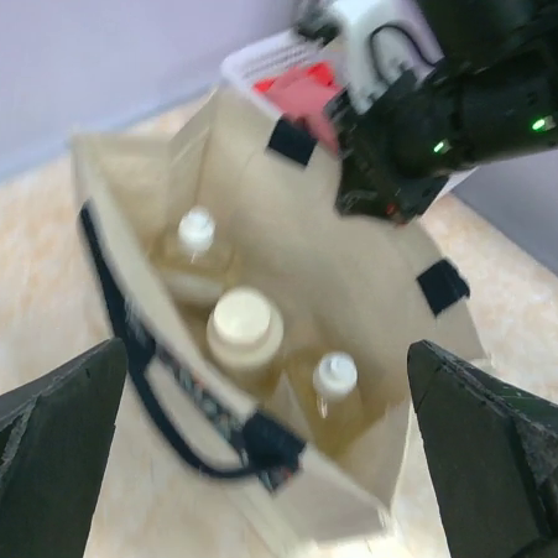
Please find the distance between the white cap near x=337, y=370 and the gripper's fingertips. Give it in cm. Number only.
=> 21.5
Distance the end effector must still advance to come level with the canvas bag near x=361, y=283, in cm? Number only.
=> 20.6
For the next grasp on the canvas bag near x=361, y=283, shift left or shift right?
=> right
